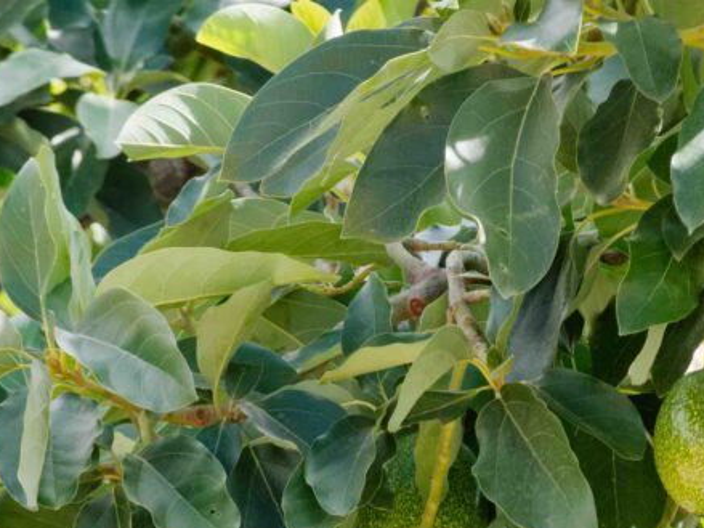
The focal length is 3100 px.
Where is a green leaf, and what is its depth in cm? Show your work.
Position in the image: (204, 273)
Edges: (103, 278), (329, 273)
Apparent size = sqrt((329 - 103)^2 + (278 - 273)^2) = 226 px
Actual size ≈ 14.4 cm
Depth = focal length * actual size / apparent size = 3100 * 14.4 / 226 = 197.5 cm
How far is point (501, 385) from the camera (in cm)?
193.0
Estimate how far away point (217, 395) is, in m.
1.996
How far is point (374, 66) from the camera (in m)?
1.906
